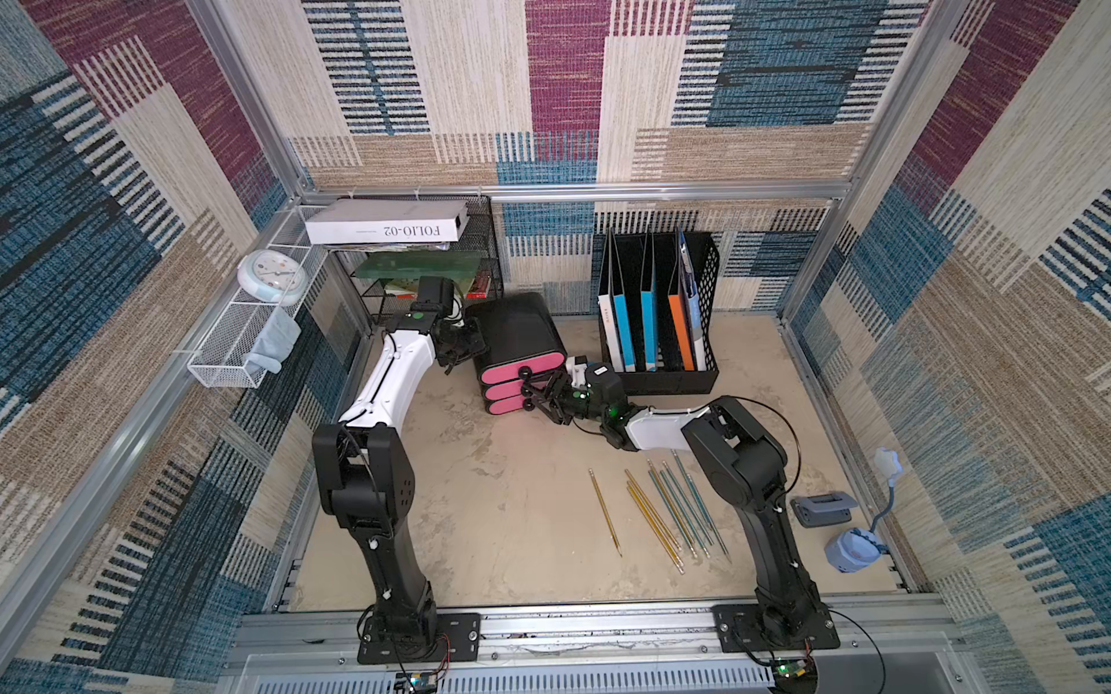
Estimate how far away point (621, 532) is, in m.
0.859
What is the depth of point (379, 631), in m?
0.653
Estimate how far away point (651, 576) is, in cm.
81.1
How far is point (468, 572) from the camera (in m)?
0.822
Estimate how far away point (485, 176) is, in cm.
94.4
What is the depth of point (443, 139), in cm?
87.7
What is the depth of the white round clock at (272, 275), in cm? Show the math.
Opposite edges: (263, 301), (281, 249)
Actual span ≈ 10.0 cm
Span in pixels = √((281 − 263)² + (301 − 249)²) = 55 px
Focal length ≈ 440 px
Distance from the camera = focal length × actual span / span in pixels = 440 × 10.0 / 55 = 80.0 cm
